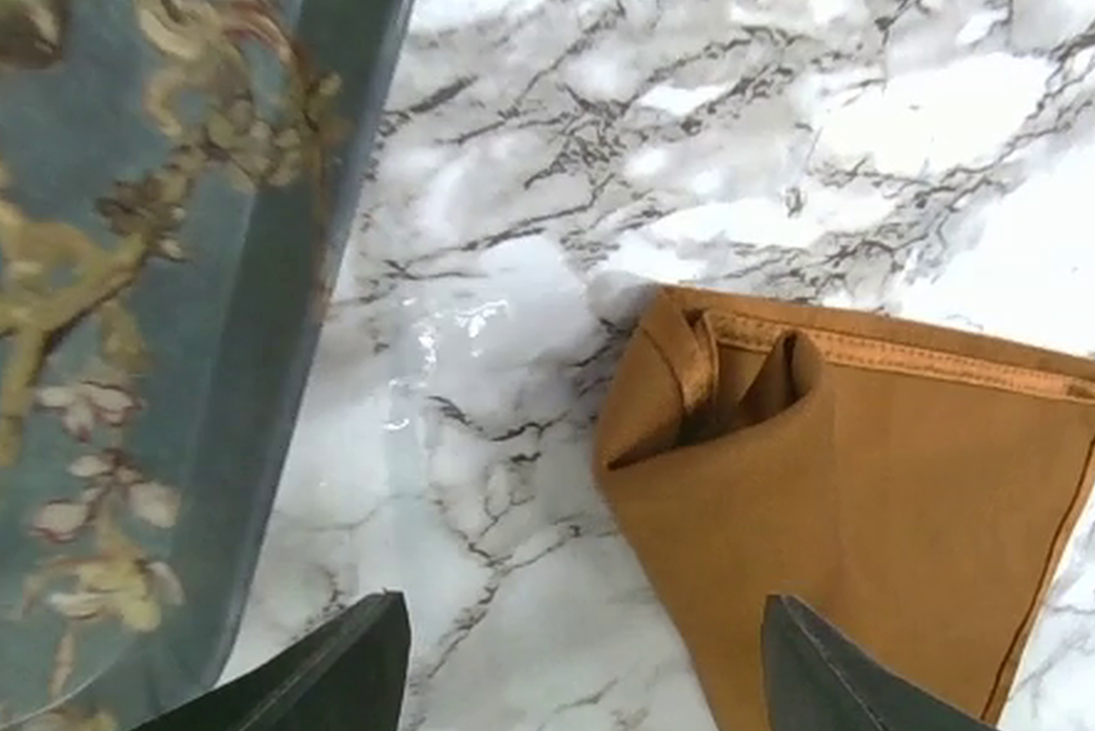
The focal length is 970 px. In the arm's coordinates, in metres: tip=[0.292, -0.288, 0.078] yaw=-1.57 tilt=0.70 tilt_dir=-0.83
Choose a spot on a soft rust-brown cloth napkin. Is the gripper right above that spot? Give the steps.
Soft rust-brown cloth napkin: at (890, 472)
Where the gripper would land: (427, 479)
Gap right in the image ~ 0.134 m
Gap up in the image ~ -0.028 m
Image right, in the arm's axes = (cos(yaw), sin(yaw)) = (cos(-1.57), sin(-1.57)) = (0.001, -1.000)
Image up, in the arm's axes = (-sin(yaw), cos(yaw)) = (1.000, 0.001)
Move = gap right * image right + gap up * image up = 0.134 * (0.001, -1.000) + (-0.028) * (1.000, 0.001) = (-0.028, -0.134) m
New position = tip + move = (0.292, -0.288) + (-0.028, -0.134) = (0.264, -0.422) m
Length of the move = sqrt((-0.028)**2 + (-0.134)**2) = 0.137 m
Lined up (within 0.02 m)? 0.137 >= 0.02, so no
